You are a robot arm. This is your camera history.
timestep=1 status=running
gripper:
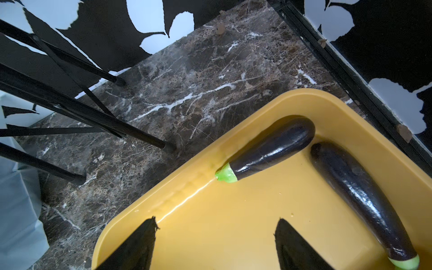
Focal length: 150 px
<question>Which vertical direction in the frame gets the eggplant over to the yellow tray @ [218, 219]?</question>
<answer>down</answer>
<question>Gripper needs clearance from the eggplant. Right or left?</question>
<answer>left</answer>
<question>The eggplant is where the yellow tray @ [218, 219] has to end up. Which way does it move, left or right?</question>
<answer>right</answer>
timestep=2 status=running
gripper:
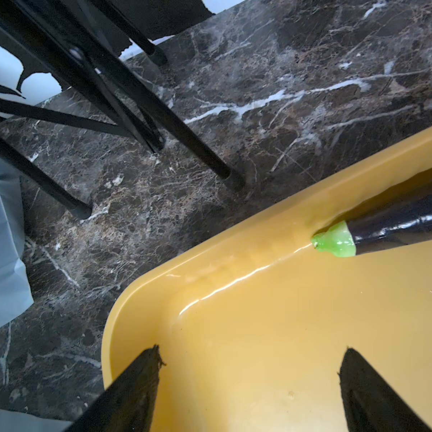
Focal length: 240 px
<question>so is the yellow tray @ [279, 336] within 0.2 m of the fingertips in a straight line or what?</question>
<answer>yes</answer>
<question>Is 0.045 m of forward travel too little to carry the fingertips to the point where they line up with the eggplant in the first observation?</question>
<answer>yes</answer>
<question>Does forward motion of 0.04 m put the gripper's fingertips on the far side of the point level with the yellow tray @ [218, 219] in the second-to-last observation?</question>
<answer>no</answer>
